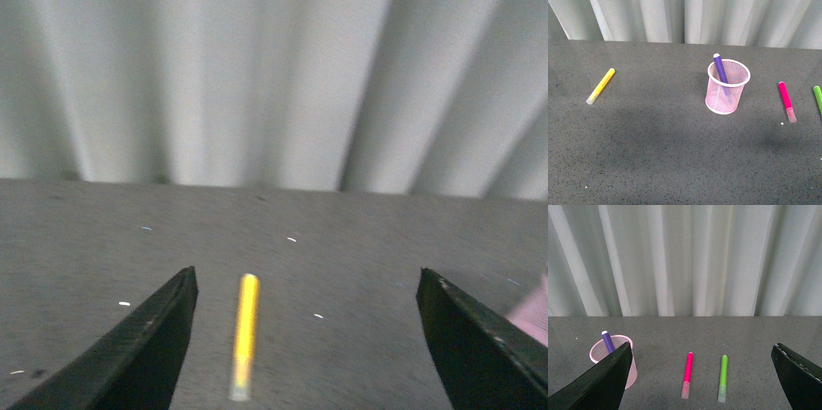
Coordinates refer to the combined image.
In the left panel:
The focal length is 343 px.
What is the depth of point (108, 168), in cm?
49.5
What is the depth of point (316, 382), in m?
0.32
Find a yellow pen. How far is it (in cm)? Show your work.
Pixel: (246, 346)
Opposite edges: (234, 336), (255, 338)
Size in pixels = √((255 − 234)² + (338 − 336)²) = 21 px
True size ≈ 2.1 cm
Depth = focal length × true size / size in pixels = 343 × 2.1 / 21 = 34.3 cm
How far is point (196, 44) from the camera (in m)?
0.40
